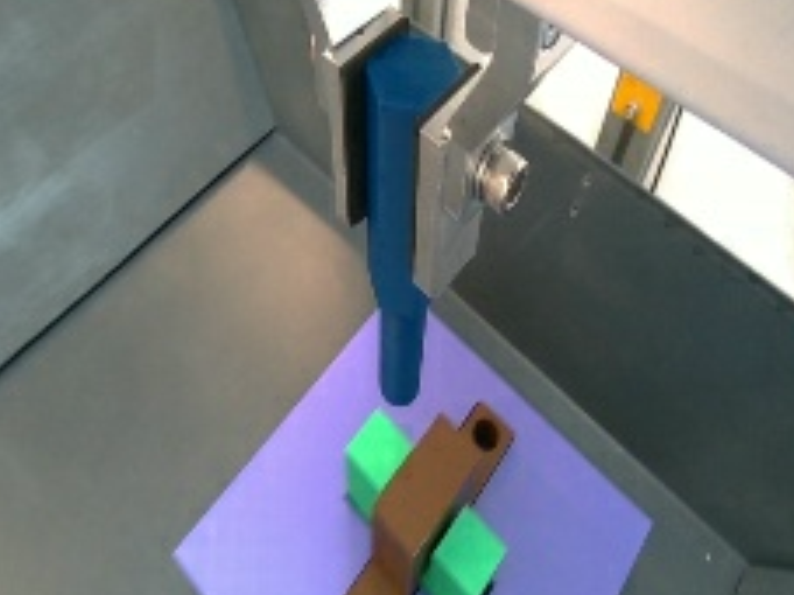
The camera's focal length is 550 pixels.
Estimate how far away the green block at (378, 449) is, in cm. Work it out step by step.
True span ~ 4.8 cm
Endpoints: (351, 494), (393, 425)
Span in the image = sqrt((393 - 351)**2 + (494 - 425)**2) = 81 px
Depth = focal length * true span / span in the image = 550 * 4.8 / 81 = 32.6 cm
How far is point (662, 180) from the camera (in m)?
0.577
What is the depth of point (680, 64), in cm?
6.3
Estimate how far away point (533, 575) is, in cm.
35.6
